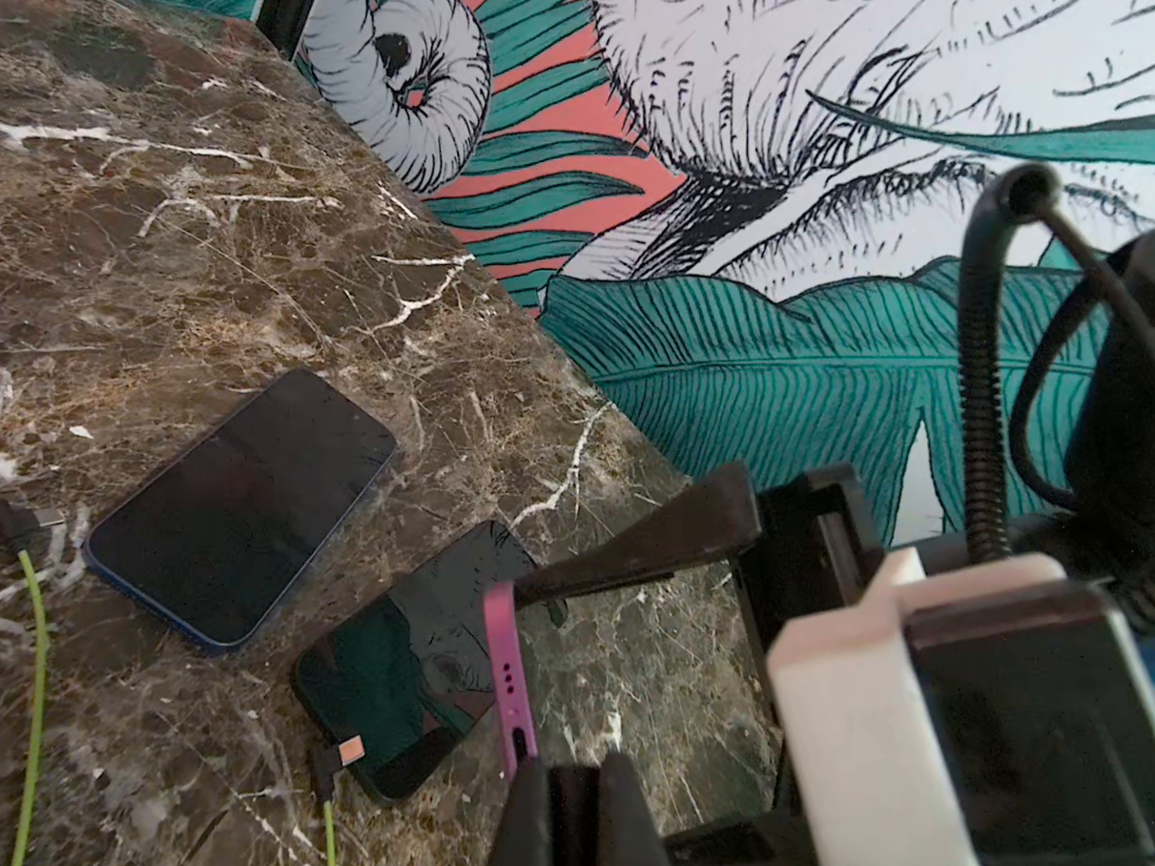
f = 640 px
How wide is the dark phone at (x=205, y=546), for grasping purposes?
0.072 m.

